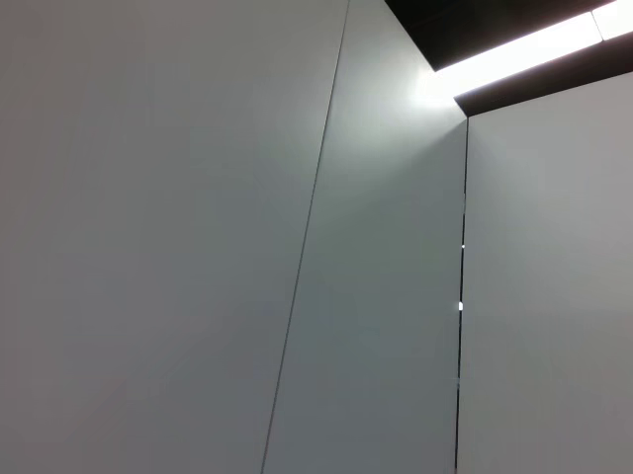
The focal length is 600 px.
| farther from viewpoint the point at [409, 113] vs the point at [377, 295] | The point at [409, 113] |
| farther from viewpoint the point at [239, 62] vs the point at [316, 28] | The point at [316, 28] |
| farther from viewpoint the point at [20, 359] vs the point at [223, 117] | The point at [223, 117] |
| distance the point at [368, 73] to the point at [409, 113] | 4.8 inches |
| estimated depth of the point at [368, 73] | 34.1 inches |
| 3D distance between the point at [223, 117] and the point at [377, 295] | 12.5 inches |
